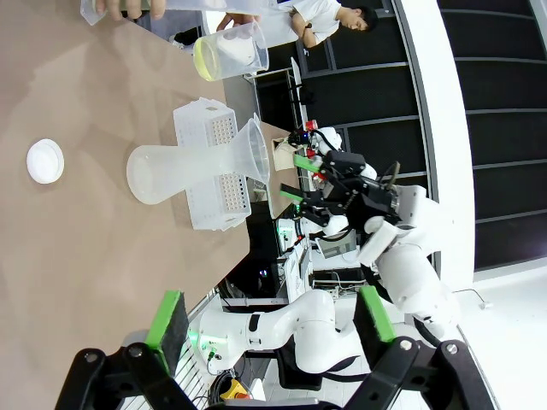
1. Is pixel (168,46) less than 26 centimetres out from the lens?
no
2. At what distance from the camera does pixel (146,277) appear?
Depth: 48.4 centimetres.
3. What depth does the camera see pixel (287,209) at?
Close to 228.7 centimetres.
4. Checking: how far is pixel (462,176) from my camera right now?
391.3 centimetres or so.
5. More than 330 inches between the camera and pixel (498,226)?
no
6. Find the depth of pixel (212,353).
About 82.8 centimetres from the camera.
